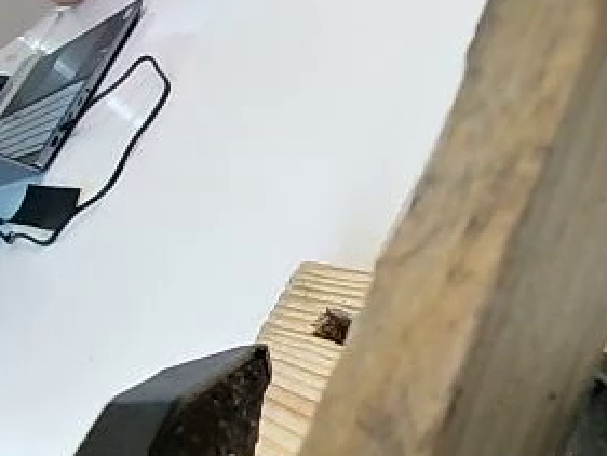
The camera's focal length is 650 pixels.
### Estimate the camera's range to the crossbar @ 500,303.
Around 2.1 inches.

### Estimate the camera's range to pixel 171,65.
Around 24.9 inches.

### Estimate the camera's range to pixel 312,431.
Around 2.3 inches.

